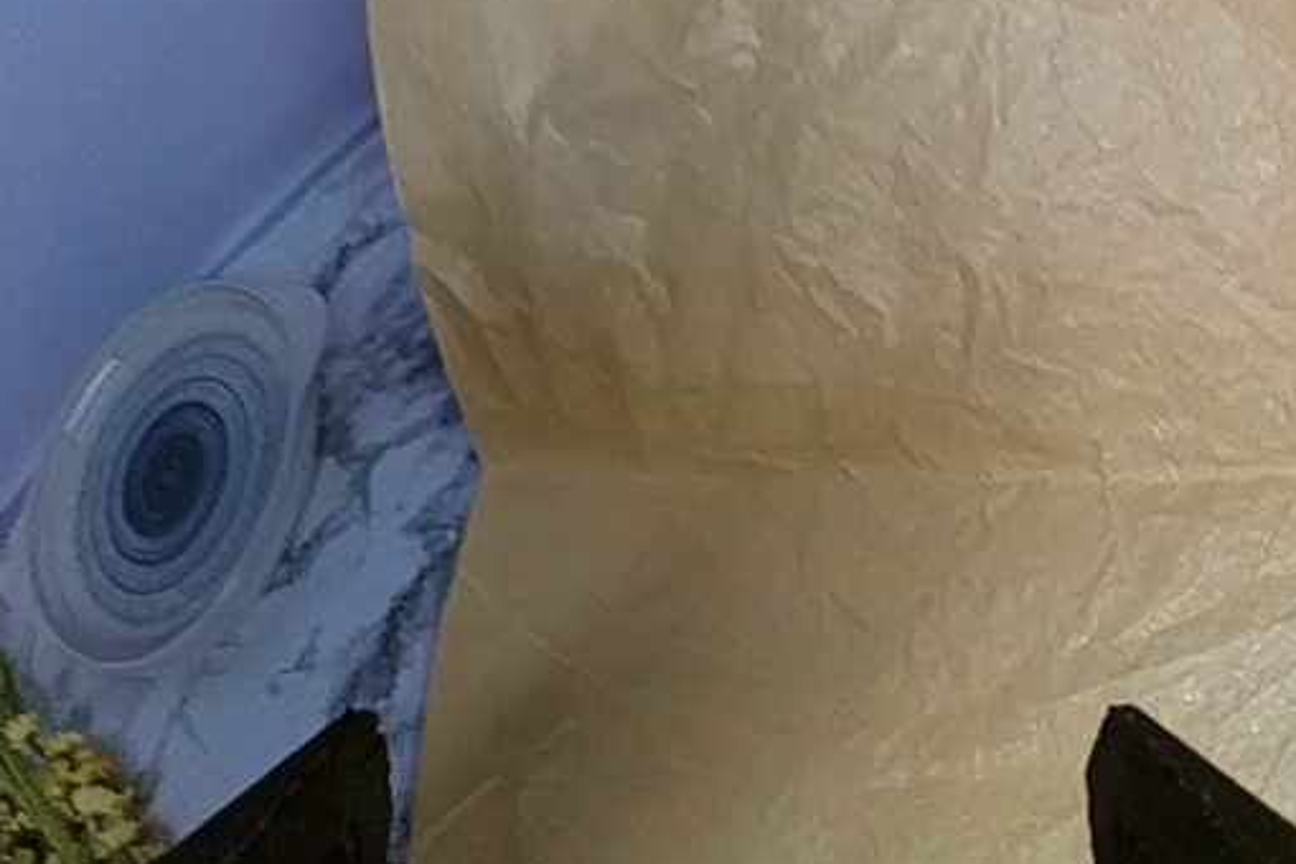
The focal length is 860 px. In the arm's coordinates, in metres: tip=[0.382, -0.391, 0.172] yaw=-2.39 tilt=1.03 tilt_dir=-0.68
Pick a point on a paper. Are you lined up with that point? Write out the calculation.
Paper: at (956, 128)
Spot straight below the gripper: (860, 797)
Gap right in the image: about 0.048 m
Gap up in the image: about 0.163 m
Image right, in the arm's axes = (cos(yaw), sin(yaw)) = (cos(-2.39), sin(-2.39)) = (-0.731, -0.683)
Image up, in the arm's axes = (-sin(yaw), cos(yaw)) = (0.683, -0.731)
Move = gap right * image right + gap up * image up = 0.048 * (-0.731, -0.683) + 0.163 * (0.683, -0.731) = (0.076, -0.152) m
Target = tip + move = (0.382, -0.391) + (0.076, -0.152) = (0.458, -0.543) m
Length of the move = sqrt(0.076^2 + (-0.152)^2) = 0.170 m
Lined up (within 0.02 m)? 0.170 >= 0.02, so no
